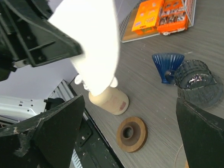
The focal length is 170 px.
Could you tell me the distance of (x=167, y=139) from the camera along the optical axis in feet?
1.34

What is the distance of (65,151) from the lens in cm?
11.6

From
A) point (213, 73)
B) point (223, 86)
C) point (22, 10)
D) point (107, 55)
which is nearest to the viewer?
point (107, 55)

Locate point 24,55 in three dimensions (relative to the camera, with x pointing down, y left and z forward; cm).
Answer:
(-3.8, 11.9, 24.2)

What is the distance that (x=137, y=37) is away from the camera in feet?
2.18

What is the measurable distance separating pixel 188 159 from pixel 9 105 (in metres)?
0.53

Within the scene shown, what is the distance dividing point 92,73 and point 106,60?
3.2 cm

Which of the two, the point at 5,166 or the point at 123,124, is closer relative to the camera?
the point at 5,166

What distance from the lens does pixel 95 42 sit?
0.19 meters

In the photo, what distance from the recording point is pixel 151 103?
1.610ft

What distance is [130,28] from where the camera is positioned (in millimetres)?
714

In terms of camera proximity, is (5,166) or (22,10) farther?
(22,10)

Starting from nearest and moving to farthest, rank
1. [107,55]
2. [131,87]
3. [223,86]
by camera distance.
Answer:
[107,55] < [223,86] < [131,87]

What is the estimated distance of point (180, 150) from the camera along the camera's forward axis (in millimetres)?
378

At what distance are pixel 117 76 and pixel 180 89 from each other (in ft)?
1.02

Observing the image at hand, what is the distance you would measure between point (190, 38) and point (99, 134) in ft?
1.43

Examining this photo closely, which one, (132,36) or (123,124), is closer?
(123,124)

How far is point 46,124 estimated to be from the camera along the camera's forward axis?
9.3cm

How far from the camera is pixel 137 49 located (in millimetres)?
643

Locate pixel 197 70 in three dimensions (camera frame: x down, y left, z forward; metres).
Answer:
(-0.031, -0.196, 0.361)

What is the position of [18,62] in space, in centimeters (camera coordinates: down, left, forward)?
(-2.9, 12.6, 24.3)

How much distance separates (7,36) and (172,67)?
1.207 feet

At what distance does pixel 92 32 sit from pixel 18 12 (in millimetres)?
99
